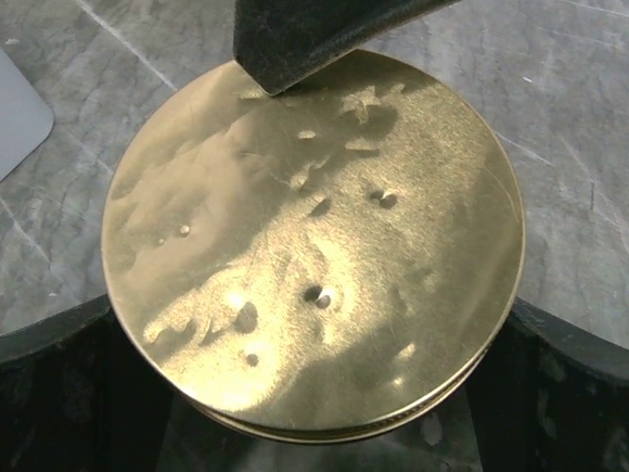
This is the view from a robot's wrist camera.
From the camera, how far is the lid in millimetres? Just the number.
85
